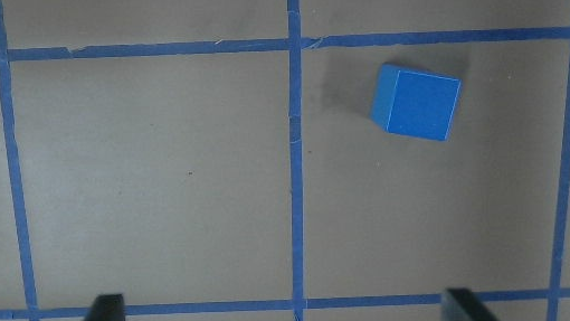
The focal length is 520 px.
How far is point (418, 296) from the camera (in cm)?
47.9
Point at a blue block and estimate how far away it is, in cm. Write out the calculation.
Location: (414, 101)
Endpoints: (374, 95), (454, 111)
Apparent size = √((454 - 374)² + (111 - 95)²) = 82 px
Physical size ≈ 6.5 cm
Distance from the camera = focal length · physical size / apparent size = 520 · 6.5 / 82 = 41.2 cm
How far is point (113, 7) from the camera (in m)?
0.427
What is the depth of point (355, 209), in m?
0.462
